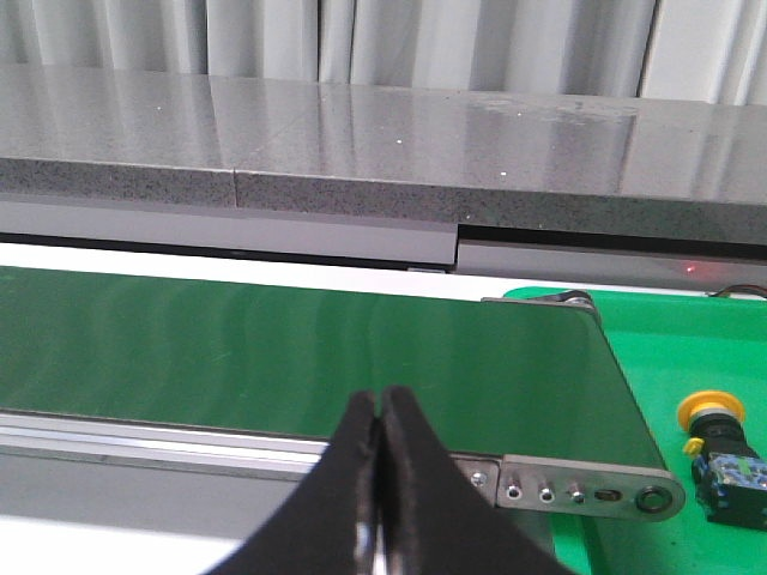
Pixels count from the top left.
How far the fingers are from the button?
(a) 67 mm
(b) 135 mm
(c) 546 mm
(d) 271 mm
d
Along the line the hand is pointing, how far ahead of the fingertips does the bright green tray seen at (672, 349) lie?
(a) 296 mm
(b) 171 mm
a
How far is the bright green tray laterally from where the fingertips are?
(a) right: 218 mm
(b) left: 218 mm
a
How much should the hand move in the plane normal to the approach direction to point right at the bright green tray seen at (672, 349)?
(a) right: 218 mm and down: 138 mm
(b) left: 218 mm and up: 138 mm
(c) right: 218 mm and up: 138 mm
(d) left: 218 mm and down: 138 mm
a
